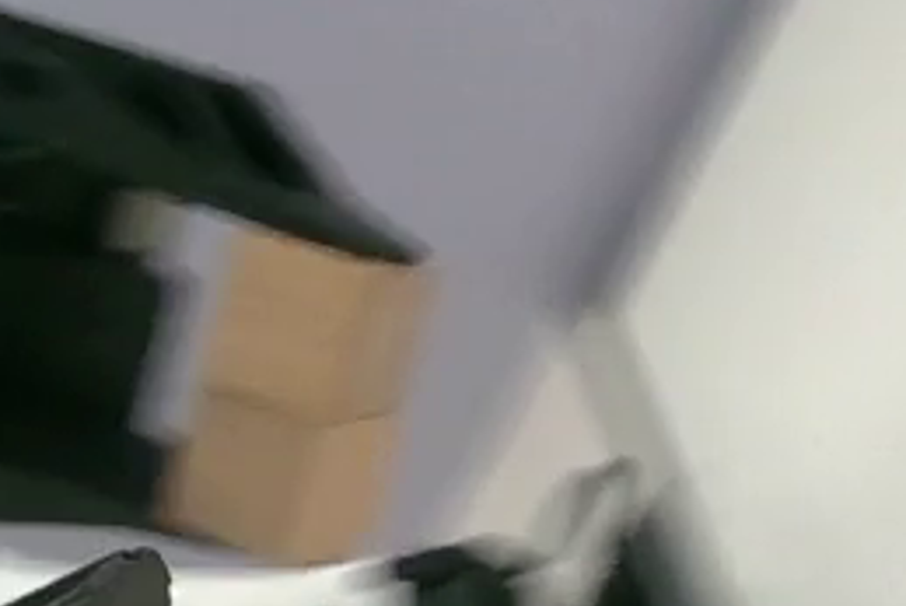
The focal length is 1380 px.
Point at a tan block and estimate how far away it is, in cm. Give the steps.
Position in the image: (281, 488)
Endpoints: (167, 467), (386, 495)
Apparent size = sqrt((386 - 167)^2 + (495 - 467)^2) = 221 px
Real size: about 4.2 cm
Distance = focal length * real size / apparent size = 1380 * 4.2 / 221 = 26.2 cm
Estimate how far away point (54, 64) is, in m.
0.259
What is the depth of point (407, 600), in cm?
60.9
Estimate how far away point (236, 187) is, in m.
0.254
